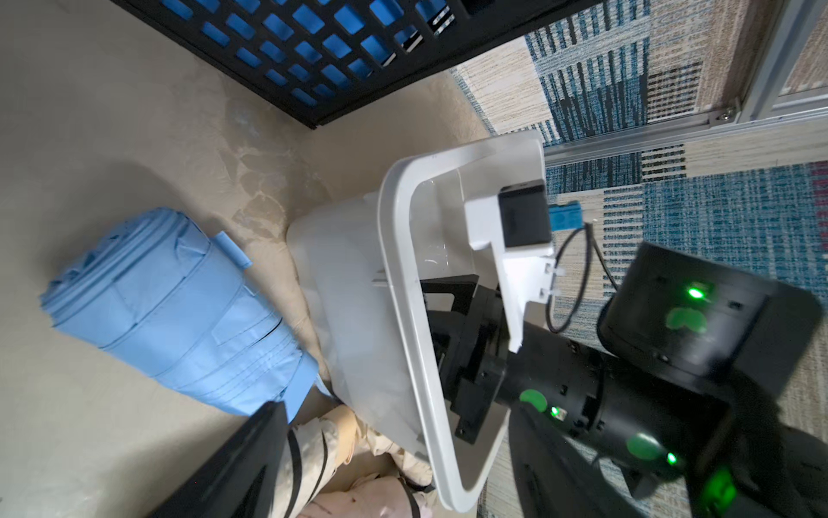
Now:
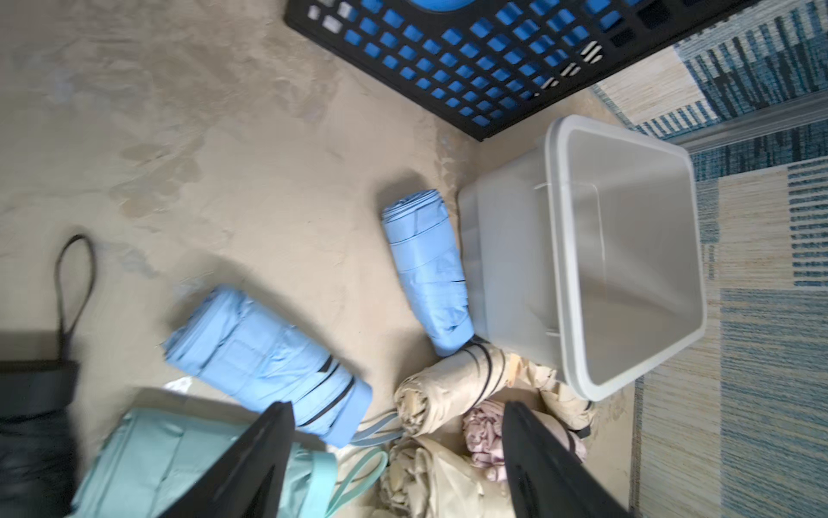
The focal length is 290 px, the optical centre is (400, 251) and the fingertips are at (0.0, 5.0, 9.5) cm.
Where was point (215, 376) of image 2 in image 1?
out of view
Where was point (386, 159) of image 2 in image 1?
[105, 145]
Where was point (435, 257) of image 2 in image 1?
[203, 330]
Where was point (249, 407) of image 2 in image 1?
out of view
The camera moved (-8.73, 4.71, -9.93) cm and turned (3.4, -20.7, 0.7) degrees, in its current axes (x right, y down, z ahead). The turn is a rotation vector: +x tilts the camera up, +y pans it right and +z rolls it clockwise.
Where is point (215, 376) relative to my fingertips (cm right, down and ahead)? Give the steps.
Match in image 1: out of view, so can't triangulate
Depth by eye ≈ 18.8 cm
Right of the camera ≈ -12.0 cm
Down from the camera ≈ 7.6 cm
Offset = (right, down, depth) - fingertips = (-12.0, 7.6, 18.8) - (0.0, 5.0, 9.5) = (-12.0, 2.6, 9.3) cm
Is that point where the fingertips would close? no
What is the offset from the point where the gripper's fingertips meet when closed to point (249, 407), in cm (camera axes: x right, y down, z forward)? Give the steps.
Match in image 1: out of view, so can't triangulate
Depth by eye ≈ 20.6 cm
Right of the camera ≈ -10.8 cm
Down from the camera ≈ 10.4 cm
Offset = (right, down, depth) - fingertips = (-10.8, 10.4, 20.6) - (0.0, 5.0, 9.5) = (-10.8, 5.4, 11.1) cm
Is that point where the fingertips would close? no
